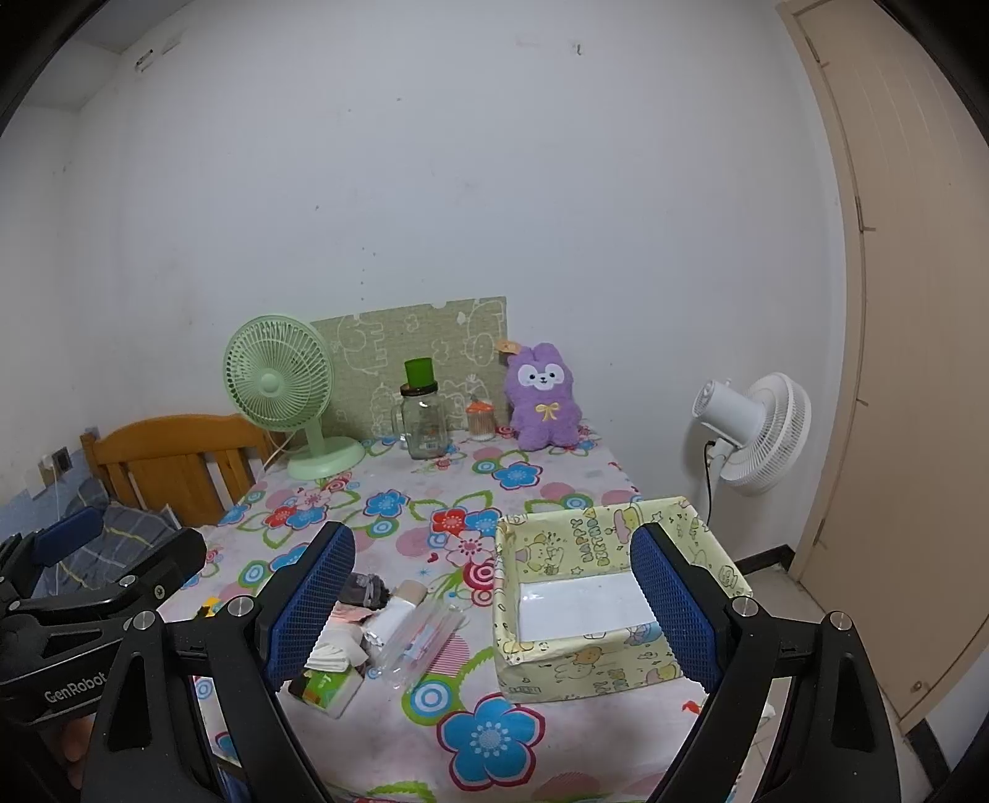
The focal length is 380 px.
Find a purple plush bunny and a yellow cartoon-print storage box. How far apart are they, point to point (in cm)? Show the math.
Purple plush bunny: pixel (537, 383), depth ≈ 72.4 cm
Yellow cartoon-print storage box: pixel (564, 545), depth ≈ 36.0 cm
Offset across the image ≈ 19.8 cm
Depth offset = 72.4 − 36.0 = 36.4 cm
Total distance = √(offset across the image² + depth offset²) = √(19.8² + 36.4²) = 41.4 cm
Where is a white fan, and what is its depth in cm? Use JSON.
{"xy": [764, 425], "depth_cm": 65.4}
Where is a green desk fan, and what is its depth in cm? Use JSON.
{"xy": [276, 361], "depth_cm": 55.6}
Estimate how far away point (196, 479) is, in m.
0.838
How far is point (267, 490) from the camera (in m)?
0.643
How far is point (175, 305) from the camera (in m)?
0.698
